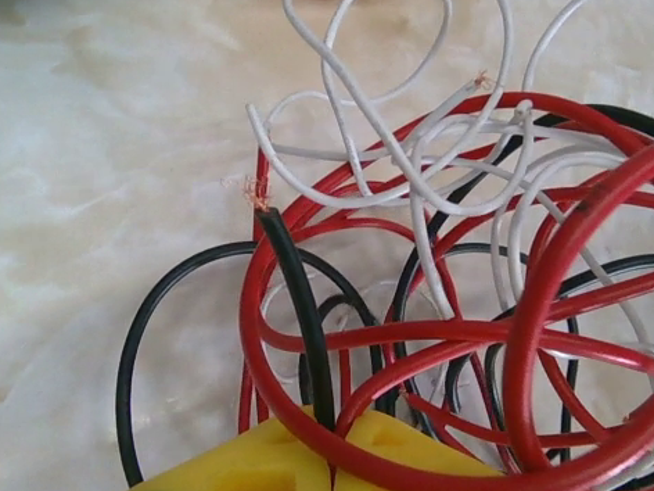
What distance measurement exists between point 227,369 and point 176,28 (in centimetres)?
11.8

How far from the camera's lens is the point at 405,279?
17.6 centimetres

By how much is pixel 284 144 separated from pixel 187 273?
0.201 feet

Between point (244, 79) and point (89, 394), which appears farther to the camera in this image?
point (244, 79)

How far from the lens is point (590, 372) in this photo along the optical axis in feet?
0.74

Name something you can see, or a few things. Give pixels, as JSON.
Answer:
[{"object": "black strand", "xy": [297, 307]}, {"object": "cables", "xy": [517, 322]}]

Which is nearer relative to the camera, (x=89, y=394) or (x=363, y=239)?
(x=89, y=394)

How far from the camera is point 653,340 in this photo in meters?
0.25

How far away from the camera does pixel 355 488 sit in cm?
6.6

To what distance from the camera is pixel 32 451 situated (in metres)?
0.13

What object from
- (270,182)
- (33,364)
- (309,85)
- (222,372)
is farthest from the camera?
(309,85)

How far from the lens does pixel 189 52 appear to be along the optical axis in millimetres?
187

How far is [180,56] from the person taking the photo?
185mm

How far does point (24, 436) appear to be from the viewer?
133mm

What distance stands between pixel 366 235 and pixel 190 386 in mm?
80

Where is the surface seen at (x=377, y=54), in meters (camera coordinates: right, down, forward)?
(0.021, -0.080, 0.227)

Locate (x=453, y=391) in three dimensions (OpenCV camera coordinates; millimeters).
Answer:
(42, 49, 182)

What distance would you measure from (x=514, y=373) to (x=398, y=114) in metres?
0.17
